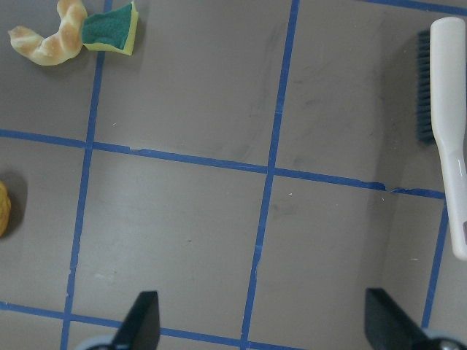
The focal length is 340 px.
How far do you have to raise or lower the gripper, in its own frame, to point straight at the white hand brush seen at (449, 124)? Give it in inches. 3.8 up
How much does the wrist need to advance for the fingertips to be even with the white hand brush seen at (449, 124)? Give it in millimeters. 237
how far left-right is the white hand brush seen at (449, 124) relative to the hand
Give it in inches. 9.2 right
